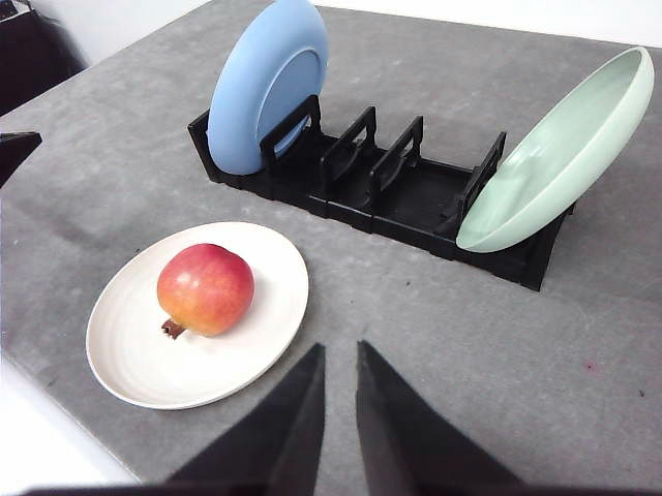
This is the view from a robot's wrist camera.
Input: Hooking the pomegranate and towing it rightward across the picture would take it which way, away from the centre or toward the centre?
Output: Toward the centre
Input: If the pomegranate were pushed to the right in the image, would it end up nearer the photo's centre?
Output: Yes
